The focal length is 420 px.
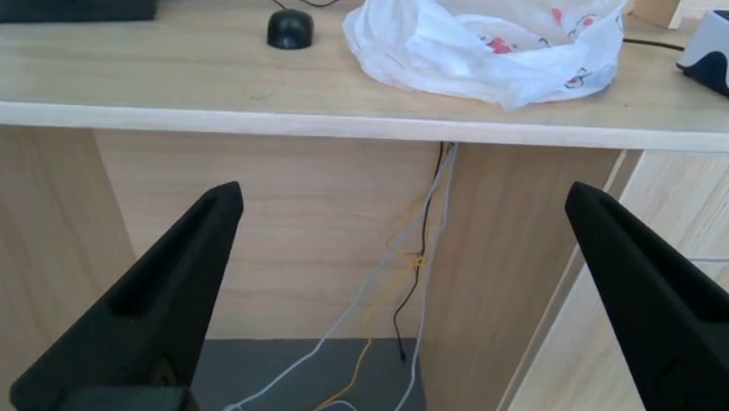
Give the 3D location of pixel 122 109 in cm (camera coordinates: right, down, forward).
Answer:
(-18.8, -7.5, 34.0)

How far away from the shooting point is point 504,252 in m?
0.671

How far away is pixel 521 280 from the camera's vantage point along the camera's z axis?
61.4 centimetres

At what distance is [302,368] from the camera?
1213 mm

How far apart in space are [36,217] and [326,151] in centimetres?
52.8

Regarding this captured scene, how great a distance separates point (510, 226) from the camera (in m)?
0.646

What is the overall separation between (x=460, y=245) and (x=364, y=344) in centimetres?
54.1

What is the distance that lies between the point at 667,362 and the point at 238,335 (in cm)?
134.3

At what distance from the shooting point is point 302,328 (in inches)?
50.59

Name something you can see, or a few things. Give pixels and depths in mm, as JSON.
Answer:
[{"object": "bag", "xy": [493, 30], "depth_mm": 561}]

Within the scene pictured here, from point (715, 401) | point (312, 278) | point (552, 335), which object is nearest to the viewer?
point (715, 401)

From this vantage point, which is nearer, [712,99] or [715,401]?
[715,401]

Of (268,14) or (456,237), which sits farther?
(456,237)

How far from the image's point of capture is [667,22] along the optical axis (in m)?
0.706

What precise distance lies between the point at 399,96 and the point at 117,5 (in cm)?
41.8

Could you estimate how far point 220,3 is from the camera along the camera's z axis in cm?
64.6

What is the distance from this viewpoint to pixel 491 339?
2.349 feet

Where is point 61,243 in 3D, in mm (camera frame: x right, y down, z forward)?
(-560, 70, 805)
